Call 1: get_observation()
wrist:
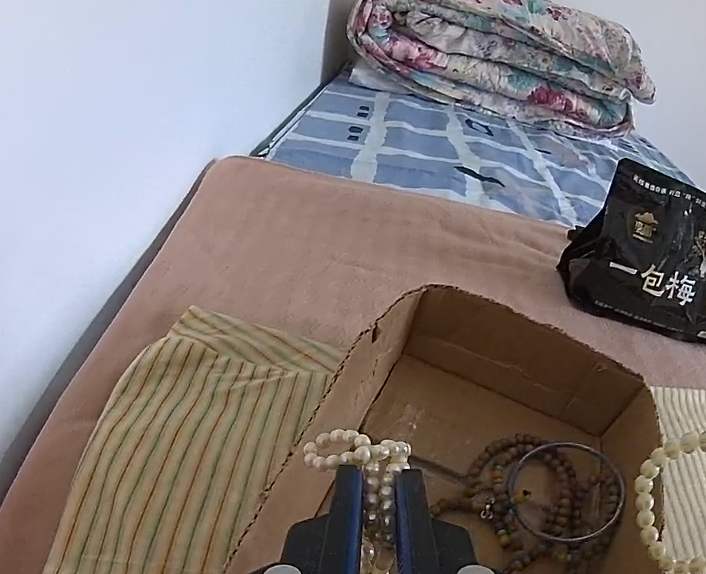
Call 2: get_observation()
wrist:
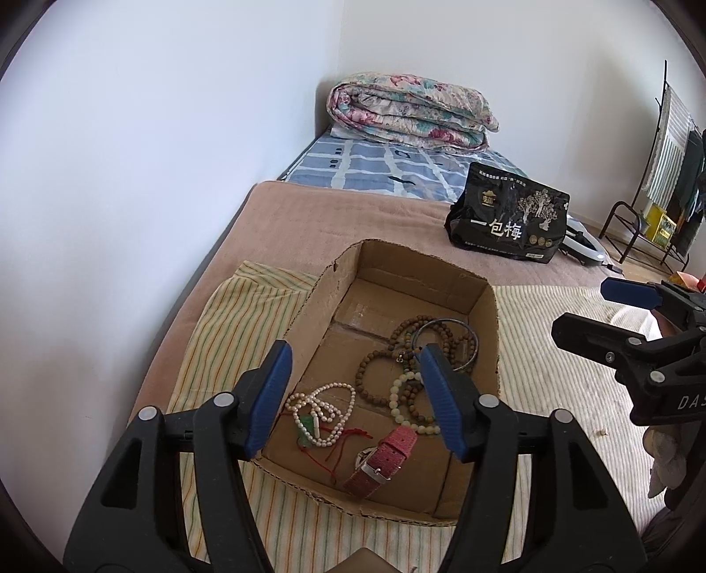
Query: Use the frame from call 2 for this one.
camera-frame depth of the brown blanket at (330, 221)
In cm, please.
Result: 46.9 cm.
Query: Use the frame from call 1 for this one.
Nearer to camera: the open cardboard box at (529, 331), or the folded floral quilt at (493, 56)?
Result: The open cardboard box.
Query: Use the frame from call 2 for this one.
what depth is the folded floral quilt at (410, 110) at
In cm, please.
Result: 95.0 cm.
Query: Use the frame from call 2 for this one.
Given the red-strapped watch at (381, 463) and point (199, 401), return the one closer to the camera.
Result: The red-strapped watch at (381, 463).
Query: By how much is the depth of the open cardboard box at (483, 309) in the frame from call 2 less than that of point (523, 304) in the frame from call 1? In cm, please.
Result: 14.5 cm.
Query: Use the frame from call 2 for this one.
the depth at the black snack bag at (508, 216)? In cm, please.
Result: 41.5 cm.
